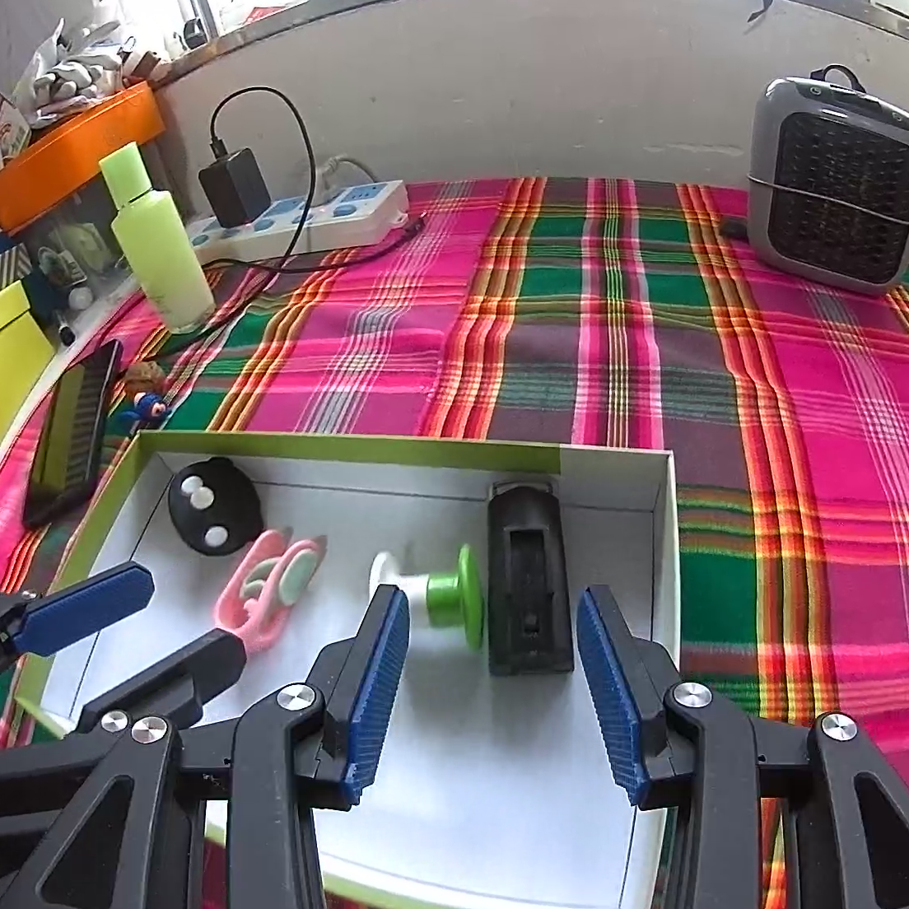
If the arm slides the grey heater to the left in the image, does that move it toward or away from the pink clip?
toward
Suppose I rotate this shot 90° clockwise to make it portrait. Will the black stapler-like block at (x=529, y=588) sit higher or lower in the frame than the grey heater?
higher
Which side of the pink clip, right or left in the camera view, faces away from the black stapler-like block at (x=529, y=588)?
left
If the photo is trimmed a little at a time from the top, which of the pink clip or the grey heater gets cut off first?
the grey heater
